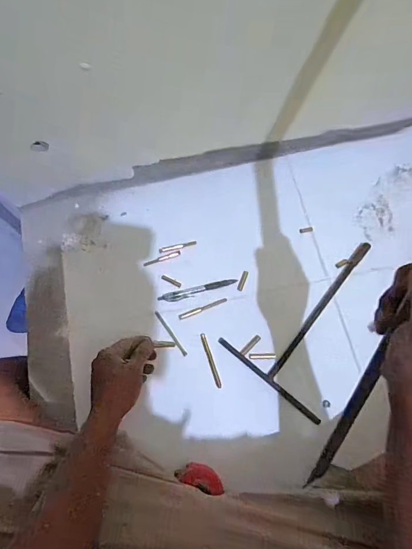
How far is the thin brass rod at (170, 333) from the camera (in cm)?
60.5
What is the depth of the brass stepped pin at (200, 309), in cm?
62.1
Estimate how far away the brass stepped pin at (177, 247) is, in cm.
65.6
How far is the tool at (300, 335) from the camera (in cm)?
60.9
